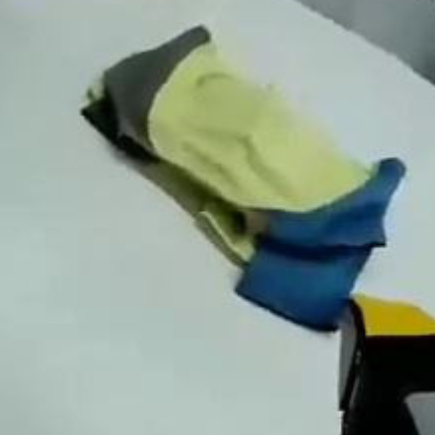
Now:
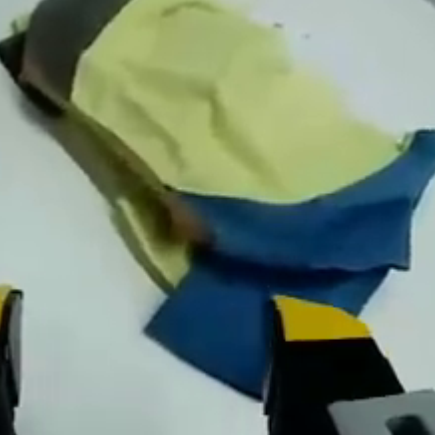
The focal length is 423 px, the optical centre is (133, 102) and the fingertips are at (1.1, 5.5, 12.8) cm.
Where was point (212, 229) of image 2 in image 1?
[269, 224]
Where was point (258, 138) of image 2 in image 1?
[280, 170]
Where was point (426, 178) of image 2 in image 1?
[390, 191]
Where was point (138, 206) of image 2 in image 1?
[220, 216]
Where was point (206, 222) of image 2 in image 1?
[266, 220]
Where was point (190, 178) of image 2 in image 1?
[245, 197]
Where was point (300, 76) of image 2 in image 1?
[301, 125]
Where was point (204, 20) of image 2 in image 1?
[228, 87]
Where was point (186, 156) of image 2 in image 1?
[239, 184]
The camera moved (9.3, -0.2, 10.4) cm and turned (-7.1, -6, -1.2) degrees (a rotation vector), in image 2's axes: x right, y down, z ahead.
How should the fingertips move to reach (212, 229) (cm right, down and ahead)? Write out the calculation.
In image 1: (269, 224)
Lens distortion: too large to triangulate
Depth ≈ 18.7 cm
Right of the camera ≈ 3.6 cm
Down from the camera ≈ 5.8 cm
From the fingertips = (right, down, depth) − fingertips = (3.6, 5.8, 18.7) − (1.1, 5.5, 12.8) = (2.5, 0.3, 5.9) cm
Between the fingers? no
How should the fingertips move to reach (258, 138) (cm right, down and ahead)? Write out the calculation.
In image 1: (280, 170)
Lens distortion: too large to triangulate
Depth ≈ 24.9 cm
Right of the camera ≈ 7.6 cm
Down from the camera ≈ 2.2 cm
From the fingertips = (right, down, depth) − fingertips = (7.6, 2.2, 24.9) − (1.1, 5.5, 12.8) = (6.5, -3.3, 12.1) cm
Between the fingers? no
